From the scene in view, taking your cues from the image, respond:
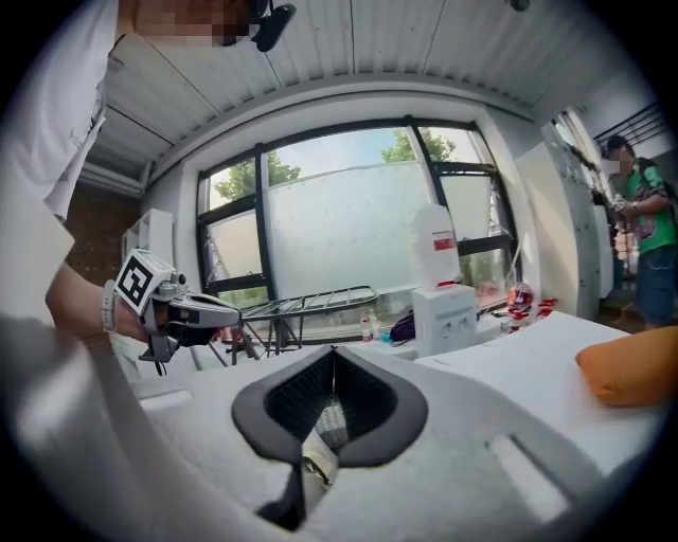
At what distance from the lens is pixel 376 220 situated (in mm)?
1408

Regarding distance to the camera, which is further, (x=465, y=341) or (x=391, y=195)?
(x=391, y=195)

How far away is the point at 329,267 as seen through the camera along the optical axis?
146.6 centimetres

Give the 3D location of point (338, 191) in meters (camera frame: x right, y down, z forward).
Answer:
(0.030, -0.726, 1.429)

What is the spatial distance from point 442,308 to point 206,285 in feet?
7.080

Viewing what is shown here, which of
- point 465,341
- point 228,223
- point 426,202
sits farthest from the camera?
point 228,223

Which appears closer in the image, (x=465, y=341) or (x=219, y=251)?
(x=465, y=341)

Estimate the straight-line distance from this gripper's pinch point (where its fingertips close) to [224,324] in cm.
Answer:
18.9

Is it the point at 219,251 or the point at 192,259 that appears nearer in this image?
the point at 192,259

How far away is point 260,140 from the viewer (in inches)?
53.18

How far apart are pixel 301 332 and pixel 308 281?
1.676 ft

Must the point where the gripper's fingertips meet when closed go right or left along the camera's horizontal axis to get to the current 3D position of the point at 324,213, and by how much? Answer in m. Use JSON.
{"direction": "left", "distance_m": 0.092}

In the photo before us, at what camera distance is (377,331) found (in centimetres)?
130.1

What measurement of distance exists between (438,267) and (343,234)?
2.822 ft

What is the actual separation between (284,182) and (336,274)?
1.067m

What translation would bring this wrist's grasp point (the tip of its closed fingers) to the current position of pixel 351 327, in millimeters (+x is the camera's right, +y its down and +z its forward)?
(162, 535, 1402)

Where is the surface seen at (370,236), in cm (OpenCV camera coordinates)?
(31.7, -28.3, 141.9)

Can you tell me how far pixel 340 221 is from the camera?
1439mm

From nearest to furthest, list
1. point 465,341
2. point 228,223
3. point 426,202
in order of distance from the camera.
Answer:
point 465,341
point 426,202
point 228,223

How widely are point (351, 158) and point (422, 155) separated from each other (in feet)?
2.314

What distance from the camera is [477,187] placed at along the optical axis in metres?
1.296

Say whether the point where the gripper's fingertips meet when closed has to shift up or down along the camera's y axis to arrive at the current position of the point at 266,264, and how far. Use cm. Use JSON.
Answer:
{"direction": "up", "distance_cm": 8.6}

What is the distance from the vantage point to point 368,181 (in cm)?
139.9

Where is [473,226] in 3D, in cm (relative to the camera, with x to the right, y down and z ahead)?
(142.6, -43.3, 133.3)

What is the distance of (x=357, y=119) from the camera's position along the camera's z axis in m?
1.309

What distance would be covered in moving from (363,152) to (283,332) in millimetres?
1958

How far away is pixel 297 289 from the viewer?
1508 mm
